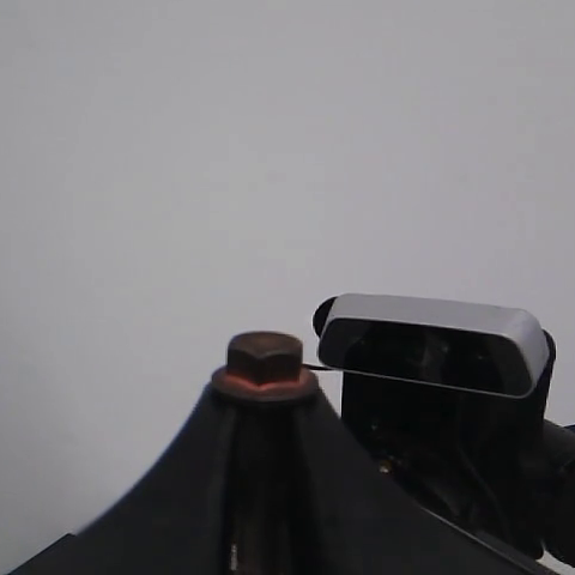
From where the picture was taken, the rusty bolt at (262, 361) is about 0.11m away.
